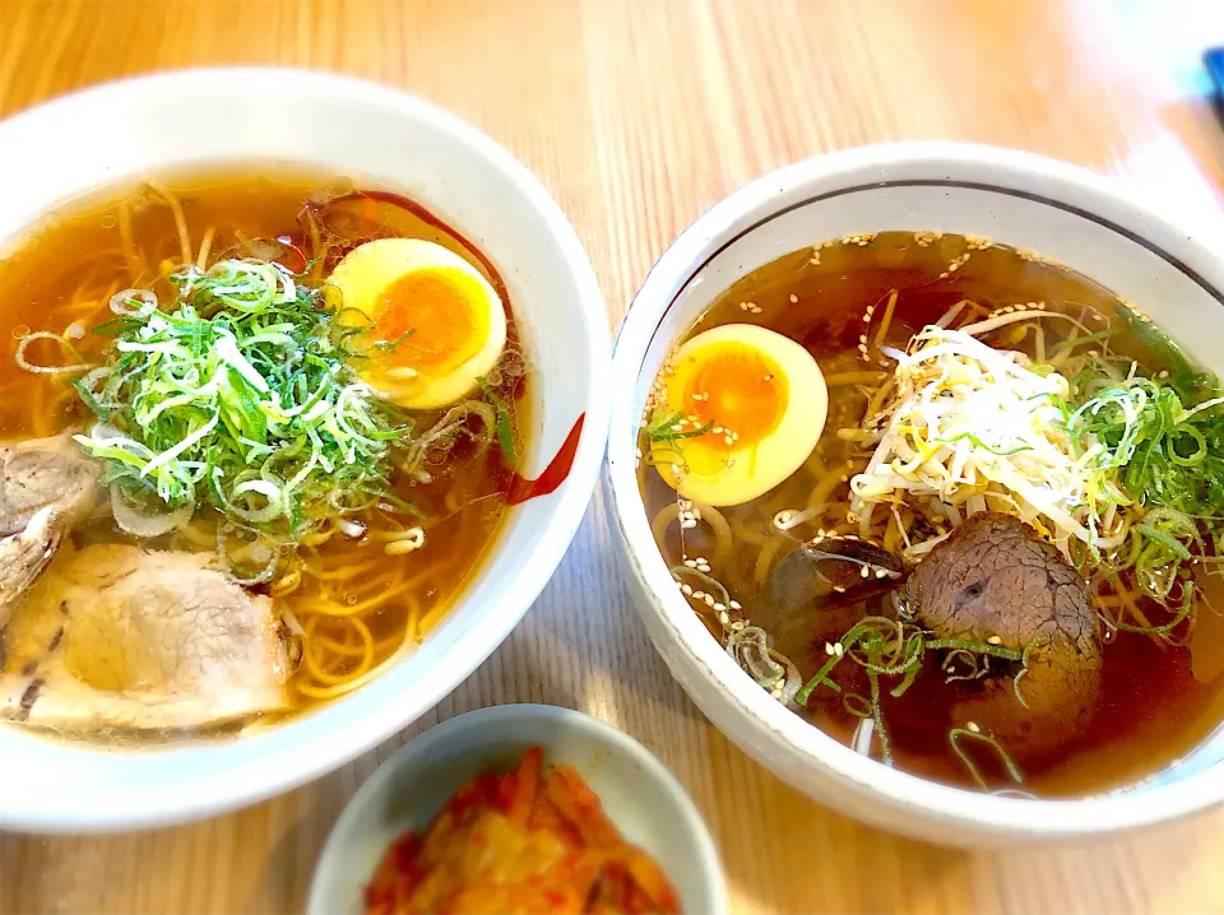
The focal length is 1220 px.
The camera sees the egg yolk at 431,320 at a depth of 33.4 cm.
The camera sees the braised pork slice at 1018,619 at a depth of 30.0 cm.
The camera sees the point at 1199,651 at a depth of 32.2 cm.
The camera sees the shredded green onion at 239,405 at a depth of 29.7 cm.
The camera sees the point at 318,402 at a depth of 30.5 cm.
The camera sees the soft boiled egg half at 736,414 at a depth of 33.7 cm.
